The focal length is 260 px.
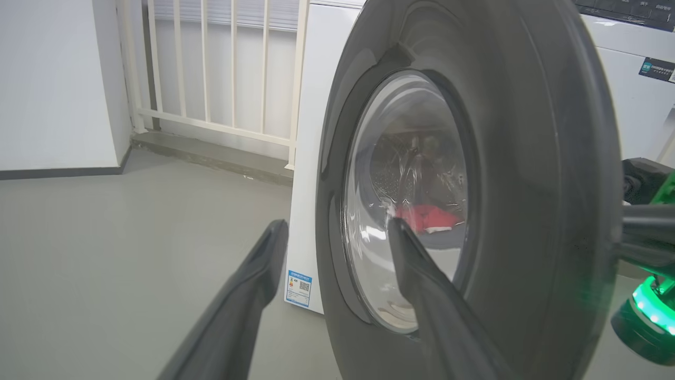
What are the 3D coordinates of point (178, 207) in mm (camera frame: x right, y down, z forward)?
(-730, 13, 1162)

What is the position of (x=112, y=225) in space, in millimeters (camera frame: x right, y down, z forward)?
(-873, 82, 964)

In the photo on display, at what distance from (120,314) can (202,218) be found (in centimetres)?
51.5

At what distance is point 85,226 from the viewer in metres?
0.94

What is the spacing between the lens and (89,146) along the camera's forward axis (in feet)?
4.12

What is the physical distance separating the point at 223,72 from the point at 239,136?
34.2 centimetres

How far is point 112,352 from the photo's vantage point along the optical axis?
1.793ft

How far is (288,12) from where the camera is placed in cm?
114.1

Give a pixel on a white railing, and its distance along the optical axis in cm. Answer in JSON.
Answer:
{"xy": [206, 63], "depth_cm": 129.6}

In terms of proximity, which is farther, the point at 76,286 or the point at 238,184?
the point at 238,184

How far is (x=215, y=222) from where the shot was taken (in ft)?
3.55

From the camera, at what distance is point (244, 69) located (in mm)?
1279

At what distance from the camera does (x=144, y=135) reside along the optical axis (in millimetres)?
1515

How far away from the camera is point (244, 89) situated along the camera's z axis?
1318 mm

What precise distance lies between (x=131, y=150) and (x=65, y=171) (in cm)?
38.3

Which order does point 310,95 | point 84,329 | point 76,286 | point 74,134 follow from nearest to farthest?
point 310,95
point 84,329
point 76,286
point 74,134

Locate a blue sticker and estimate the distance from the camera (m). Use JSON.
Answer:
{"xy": [299, 288], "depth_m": 0.686}

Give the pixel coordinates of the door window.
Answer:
[427,216]

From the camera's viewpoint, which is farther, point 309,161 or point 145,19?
point 145,19

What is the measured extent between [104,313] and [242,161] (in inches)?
36.35
